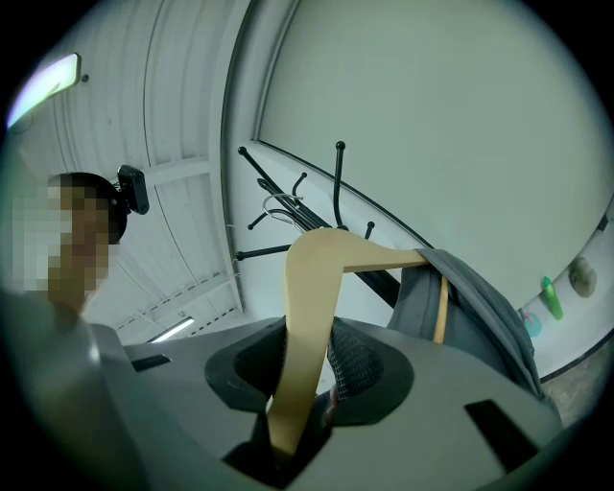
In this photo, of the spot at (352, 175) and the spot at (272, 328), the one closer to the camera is the spot at (272, 328).
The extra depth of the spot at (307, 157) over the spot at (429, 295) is 67 centimetres.
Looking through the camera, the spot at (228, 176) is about 125 centimetres away.
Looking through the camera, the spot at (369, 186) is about 63 centimetres away.
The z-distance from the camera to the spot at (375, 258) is 13 centimetres.
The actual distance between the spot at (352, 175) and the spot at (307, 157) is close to 32 centimetres.
